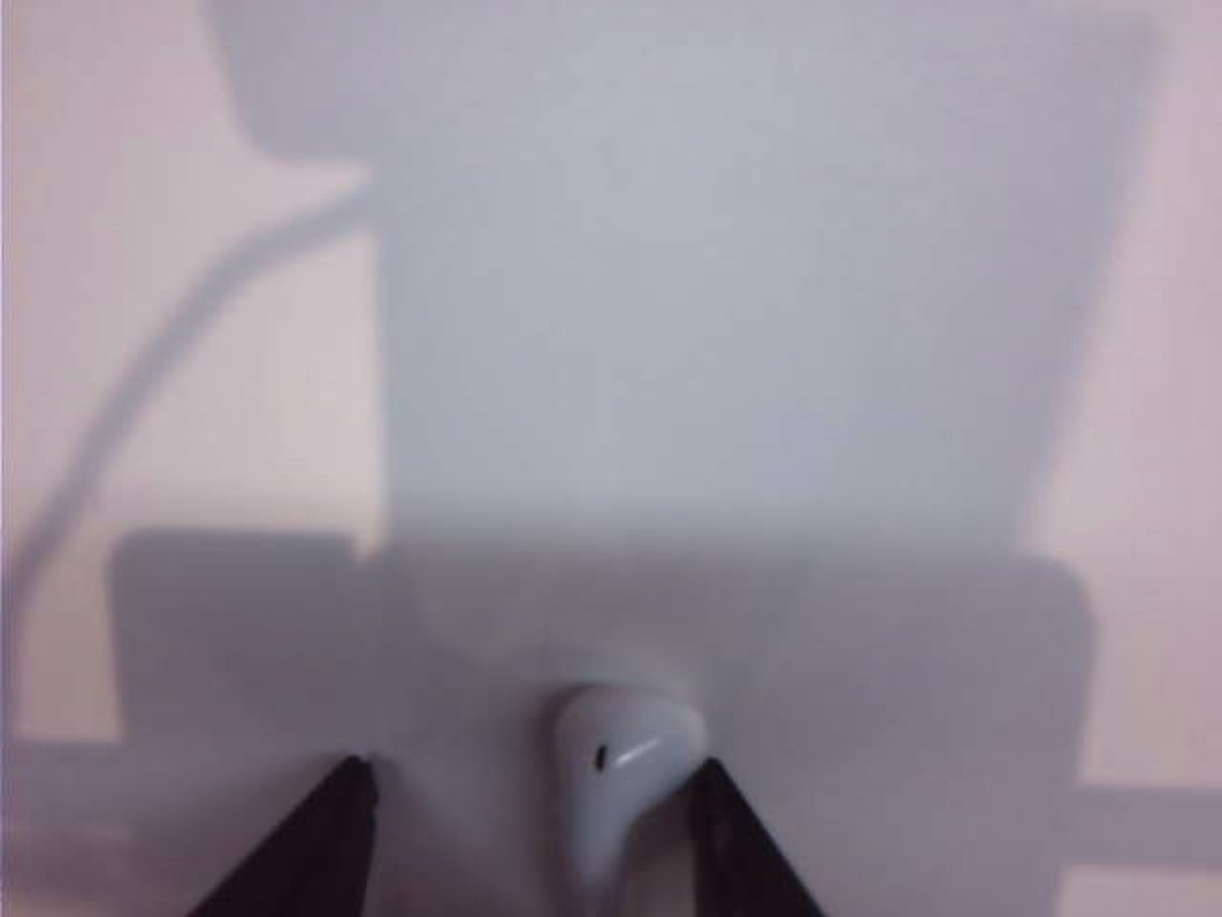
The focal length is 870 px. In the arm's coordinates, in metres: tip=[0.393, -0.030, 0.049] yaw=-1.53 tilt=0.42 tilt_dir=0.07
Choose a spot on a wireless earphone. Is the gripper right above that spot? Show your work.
Wireless earphone: at (621, 767)
Going straight down, the gripper lands at: (544, 778)
Gap right in the image ≈ 0.009 m
Gap up in the image ≈ 0.004 m
Image right, in the arm's axes = (cos(yaw), sin(yaw)) = (cos(-1.53), sin(-1.53)) = (0.041, -0.999)
Image up, in the arm's axes = (-sin(yaw), cos(yaw)) = (0.999, 0.041)
Move = gap right × image right + gap up × image up = 0.009 × (0.041, -0.999) + 0.004 × (0.999, 0.041) = (0.004, -0.009) m
Goal = tip + move = (0.393, -0.030) + (0.004, -0.009) = (0.397, -0.039) m
Length of the move = √(0.004² + (-0.009)²) = 0.010 m
Lined up (within 0.02 m)? 0.010 < 0.02, so yes
